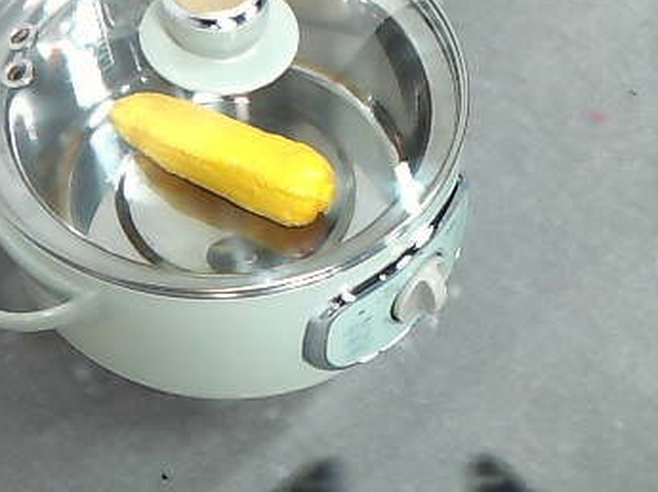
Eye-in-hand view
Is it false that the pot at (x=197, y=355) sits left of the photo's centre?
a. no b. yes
a
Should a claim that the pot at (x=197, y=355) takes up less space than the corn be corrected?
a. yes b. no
a
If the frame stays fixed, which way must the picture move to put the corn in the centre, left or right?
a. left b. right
b
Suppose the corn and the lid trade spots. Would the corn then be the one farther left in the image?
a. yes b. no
b
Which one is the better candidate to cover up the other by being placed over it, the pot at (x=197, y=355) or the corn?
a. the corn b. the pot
b
